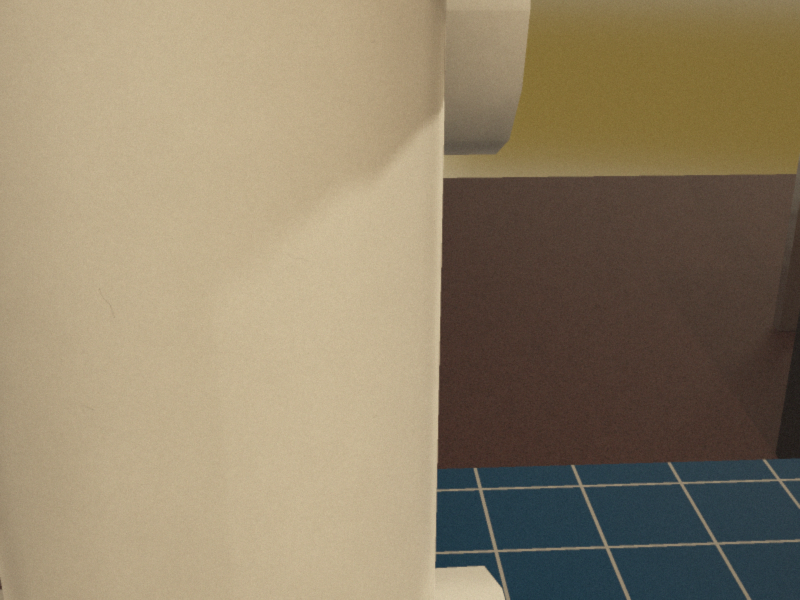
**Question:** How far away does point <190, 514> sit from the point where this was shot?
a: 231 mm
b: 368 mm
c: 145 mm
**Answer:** c

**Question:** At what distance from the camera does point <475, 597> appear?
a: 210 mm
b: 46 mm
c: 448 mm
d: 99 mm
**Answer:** a

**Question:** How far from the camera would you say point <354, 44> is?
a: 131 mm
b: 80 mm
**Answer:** a

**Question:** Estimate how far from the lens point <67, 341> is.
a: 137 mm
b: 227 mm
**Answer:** a

